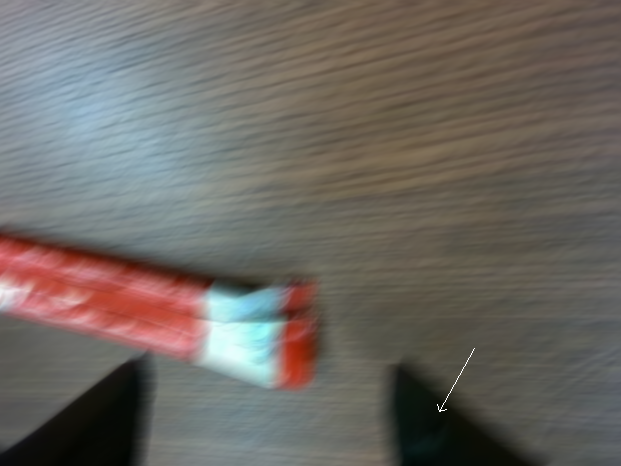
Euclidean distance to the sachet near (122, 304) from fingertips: 7.3 centimetres
